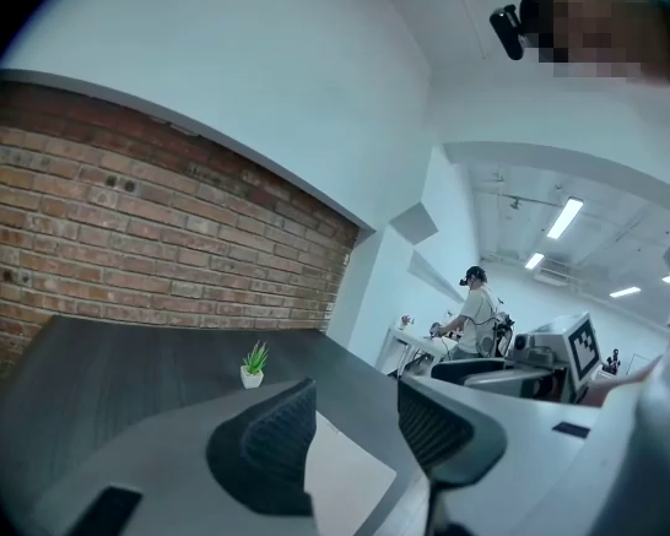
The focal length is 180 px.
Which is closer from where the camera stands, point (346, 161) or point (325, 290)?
point (346, 161)

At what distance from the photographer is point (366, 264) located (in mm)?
1052

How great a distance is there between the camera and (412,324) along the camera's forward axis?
193.0 cm

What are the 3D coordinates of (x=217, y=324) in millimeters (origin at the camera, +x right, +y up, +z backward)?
(-491, -223, -691)

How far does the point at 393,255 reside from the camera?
112.6 cm

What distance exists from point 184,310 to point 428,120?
1.830 meters

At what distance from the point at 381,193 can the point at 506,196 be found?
8.724 feet

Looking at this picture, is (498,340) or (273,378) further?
(498,340)

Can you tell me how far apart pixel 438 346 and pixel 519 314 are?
4.202 meters

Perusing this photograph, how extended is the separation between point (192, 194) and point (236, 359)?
58.2 centimetres

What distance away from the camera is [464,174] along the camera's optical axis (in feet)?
6.841

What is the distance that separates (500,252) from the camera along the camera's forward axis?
12.711ft

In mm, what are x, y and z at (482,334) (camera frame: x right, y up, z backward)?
(1310, -571, -1279)

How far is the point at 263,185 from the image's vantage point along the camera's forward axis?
2.363 feet

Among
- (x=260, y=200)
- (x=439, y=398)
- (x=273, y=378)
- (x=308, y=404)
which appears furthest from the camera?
(x=260, y=200)

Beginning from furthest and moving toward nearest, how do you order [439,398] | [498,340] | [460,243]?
[460,243] > [498,340] > [439,398]

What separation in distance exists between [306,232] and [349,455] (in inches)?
33.73

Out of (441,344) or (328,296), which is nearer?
(328,296)

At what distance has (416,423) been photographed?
63mm

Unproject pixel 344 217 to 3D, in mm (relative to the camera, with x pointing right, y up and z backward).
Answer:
(50, 289, -1050)

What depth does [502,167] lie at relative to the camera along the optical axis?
1.666 meters

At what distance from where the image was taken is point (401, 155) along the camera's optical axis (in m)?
1.031

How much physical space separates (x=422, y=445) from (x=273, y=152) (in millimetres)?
756
